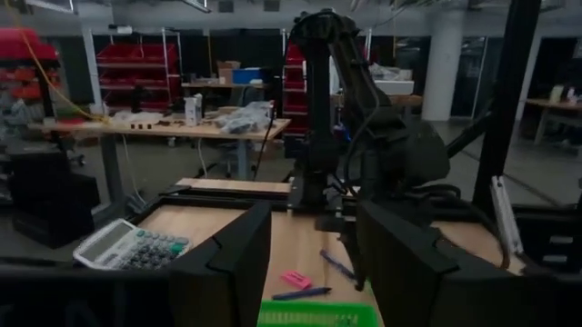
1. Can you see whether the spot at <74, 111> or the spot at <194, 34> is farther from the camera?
The spot at <194, 34>.
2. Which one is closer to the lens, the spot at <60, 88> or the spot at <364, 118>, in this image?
The spot at <364, 118>.
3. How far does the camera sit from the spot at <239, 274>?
0.2 feet.
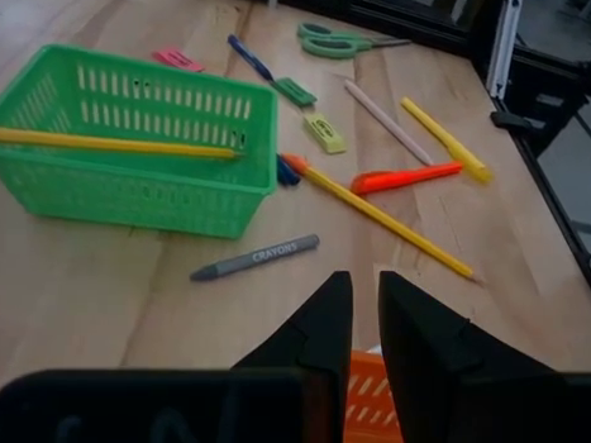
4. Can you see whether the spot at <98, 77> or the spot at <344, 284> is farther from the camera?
The spot at <98, 77>.
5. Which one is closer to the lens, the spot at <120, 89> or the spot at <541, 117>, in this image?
The spot at <120, 89>.
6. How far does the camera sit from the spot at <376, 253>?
0.9 feet.
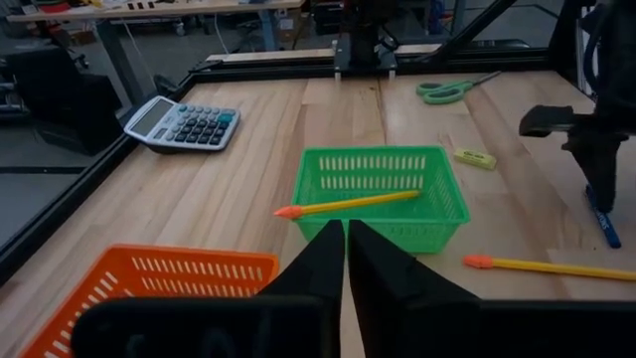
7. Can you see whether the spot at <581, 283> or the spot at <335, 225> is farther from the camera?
The spot at <581, 283>.
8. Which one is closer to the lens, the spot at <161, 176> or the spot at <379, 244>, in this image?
The spot at <379, 244>.
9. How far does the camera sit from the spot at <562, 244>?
1.0 feet.
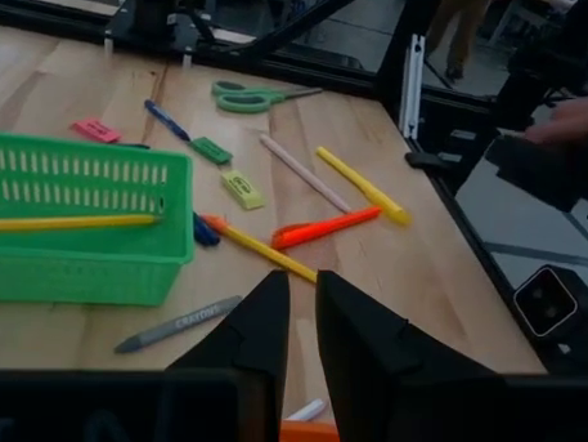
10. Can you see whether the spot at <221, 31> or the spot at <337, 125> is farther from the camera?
The spot at <221, 31>.
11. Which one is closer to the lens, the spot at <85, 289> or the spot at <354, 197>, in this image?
The spot at <85, 289>.
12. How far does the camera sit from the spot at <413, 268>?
1.2 feet.
